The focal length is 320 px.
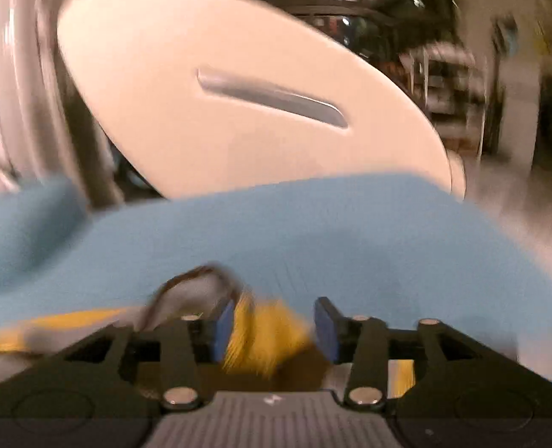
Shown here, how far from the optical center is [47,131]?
1310mm

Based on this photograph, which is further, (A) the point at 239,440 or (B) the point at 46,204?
(B) the point at 46,204

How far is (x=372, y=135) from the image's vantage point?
78.4 cm

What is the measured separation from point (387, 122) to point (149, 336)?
2.699 feet

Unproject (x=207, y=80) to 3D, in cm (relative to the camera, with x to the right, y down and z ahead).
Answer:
(-16.1, -34.2, 68.8)

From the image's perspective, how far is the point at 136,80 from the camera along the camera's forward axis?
66.2 cm

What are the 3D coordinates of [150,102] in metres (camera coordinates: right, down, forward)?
(-0.306, -0.301, 0.694)

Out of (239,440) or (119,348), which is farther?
(119,348)

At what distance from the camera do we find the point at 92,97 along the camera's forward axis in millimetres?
664

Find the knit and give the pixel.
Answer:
(268, 336)

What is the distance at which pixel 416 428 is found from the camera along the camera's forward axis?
4.5 centimetres

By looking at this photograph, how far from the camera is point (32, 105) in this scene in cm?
119.3

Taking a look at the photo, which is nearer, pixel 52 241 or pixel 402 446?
pixel 402 446

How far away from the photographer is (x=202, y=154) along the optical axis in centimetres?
76.9

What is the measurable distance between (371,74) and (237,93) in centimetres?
33.9

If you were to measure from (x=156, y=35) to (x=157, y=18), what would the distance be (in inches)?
1.71

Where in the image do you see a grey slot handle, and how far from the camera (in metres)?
[244, 94], 0.716 metres

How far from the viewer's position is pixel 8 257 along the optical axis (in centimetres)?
45.3

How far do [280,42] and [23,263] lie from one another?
0.727 m
